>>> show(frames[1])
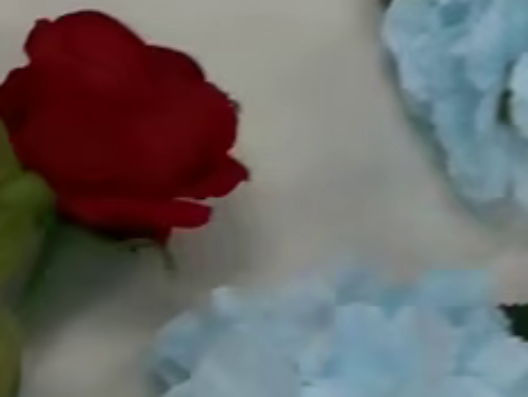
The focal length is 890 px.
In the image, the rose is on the left.
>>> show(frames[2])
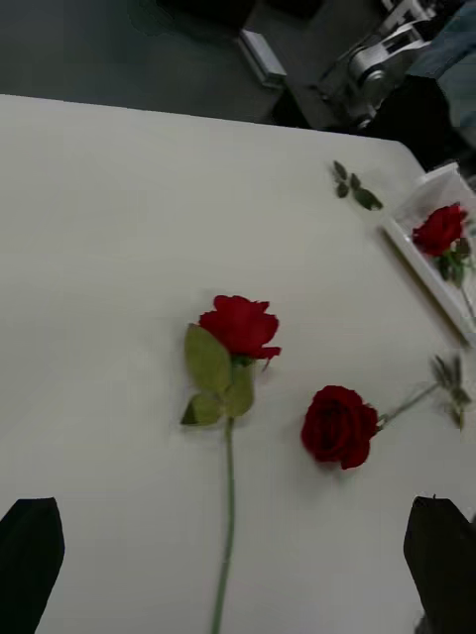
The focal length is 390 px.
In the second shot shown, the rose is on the right.
